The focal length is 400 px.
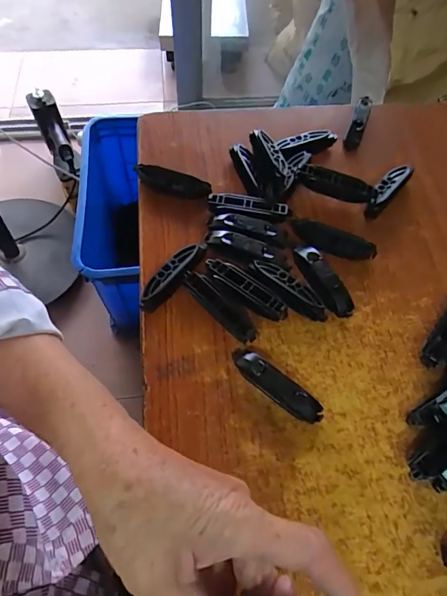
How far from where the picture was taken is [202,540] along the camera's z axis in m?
0.189

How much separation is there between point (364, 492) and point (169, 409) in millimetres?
157

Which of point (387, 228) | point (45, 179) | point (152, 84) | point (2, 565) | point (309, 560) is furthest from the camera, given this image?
point (152, 84)

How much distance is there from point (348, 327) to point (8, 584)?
0.302 m

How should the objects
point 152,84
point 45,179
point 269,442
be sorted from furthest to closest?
1. point 152,84
2. point 45,179
3. point 269,442

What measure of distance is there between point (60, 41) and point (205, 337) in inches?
64.10

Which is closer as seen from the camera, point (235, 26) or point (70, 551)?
point (70, 551)

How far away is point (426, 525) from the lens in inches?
11.21

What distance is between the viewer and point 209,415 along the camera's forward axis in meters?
0.313

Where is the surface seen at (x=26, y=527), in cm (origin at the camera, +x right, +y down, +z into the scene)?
(-13.3, 15.5, 27.2)

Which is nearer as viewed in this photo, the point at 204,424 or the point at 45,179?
the point at 204,424

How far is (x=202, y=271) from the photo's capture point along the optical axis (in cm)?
35.6

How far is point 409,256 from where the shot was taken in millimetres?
388

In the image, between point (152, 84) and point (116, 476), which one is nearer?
point (116, 476)

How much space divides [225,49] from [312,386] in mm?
1330

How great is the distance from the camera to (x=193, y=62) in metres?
1.287

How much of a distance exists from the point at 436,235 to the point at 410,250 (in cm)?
3.7

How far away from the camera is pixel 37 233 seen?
104.3 centimetres

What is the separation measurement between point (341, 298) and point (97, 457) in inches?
9.28

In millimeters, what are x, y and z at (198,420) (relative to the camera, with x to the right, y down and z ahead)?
(-19, 96, 313)

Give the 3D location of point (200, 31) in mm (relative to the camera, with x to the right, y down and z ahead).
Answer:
(-68, -779, 1173)

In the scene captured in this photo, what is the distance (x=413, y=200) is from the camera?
41.2 cm

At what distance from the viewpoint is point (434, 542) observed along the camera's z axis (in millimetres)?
280
